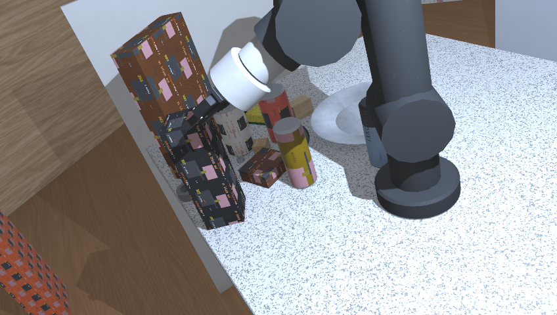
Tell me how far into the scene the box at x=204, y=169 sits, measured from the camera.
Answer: 744 mm
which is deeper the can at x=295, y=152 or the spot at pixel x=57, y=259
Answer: the spot at pixel x=57, y=259
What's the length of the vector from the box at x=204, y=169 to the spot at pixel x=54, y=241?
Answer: 1960 mm
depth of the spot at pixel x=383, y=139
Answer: 622 mm
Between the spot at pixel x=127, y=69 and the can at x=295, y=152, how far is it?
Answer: 357 mm
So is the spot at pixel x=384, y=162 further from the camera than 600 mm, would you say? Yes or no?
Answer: yes
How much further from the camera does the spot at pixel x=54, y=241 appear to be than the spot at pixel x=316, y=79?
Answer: 1127 mm
